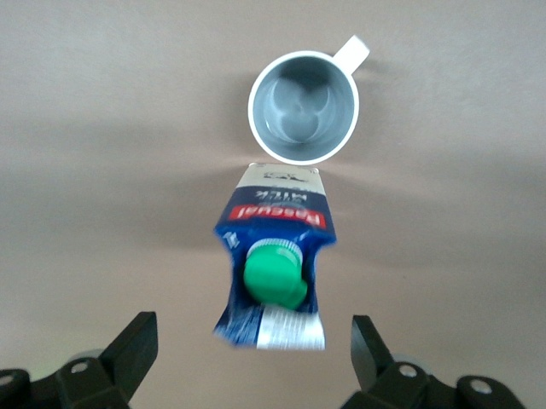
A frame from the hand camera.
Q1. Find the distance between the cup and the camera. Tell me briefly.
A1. The distance between the lens and the cup is 32.9 centimetres.

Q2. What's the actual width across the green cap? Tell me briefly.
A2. Measured across, the green cap comes to 3.1 centimetres.

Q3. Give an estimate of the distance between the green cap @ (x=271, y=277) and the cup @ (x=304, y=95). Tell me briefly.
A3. The vector from the green cap @ (x=271, y=277) to the cup @ (x=304, y=95) has a length of 21.3 centimetres.

